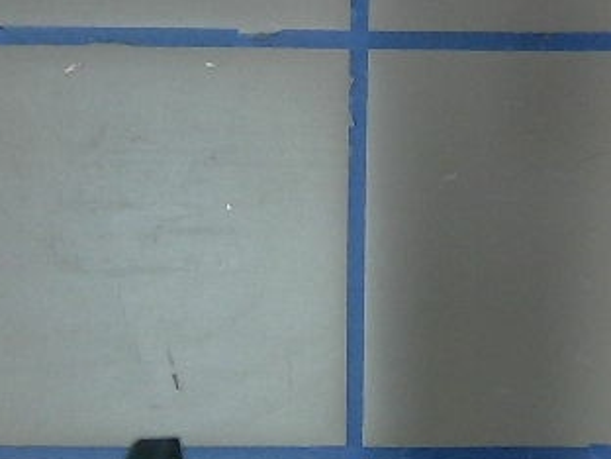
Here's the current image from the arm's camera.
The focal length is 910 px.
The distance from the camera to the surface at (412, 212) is 19.8 in.
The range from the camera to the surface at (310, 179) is 19.8 in.
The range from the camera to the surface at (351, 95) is 19.5 in.
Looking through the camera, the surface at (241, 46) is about 19.6 in away.
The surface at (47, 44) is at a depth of 19.8 in.
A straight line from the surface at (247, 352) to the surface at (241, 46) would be 6.7 in long.
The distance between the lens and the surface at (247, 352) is 20.4 in.
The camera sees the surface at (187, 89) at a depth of 19.8 in.
